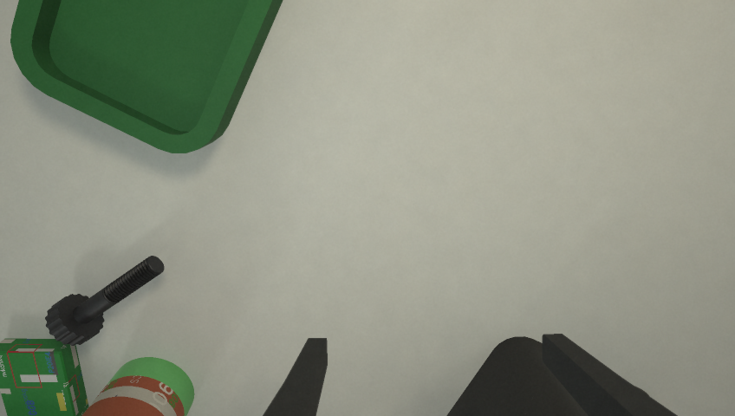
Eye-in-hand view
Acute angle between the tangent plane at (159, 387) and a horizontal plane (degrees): 90°
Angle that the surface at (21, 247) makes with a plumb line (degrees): 90°
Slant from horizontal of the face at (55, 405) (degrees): 0°
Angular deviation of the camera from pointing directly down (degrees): 18°
